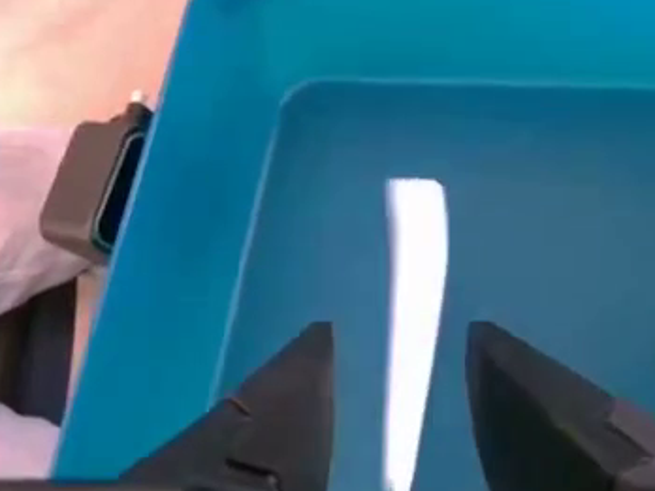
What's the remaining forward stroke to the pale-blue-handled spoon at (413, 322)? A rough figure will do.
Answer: 4 inches
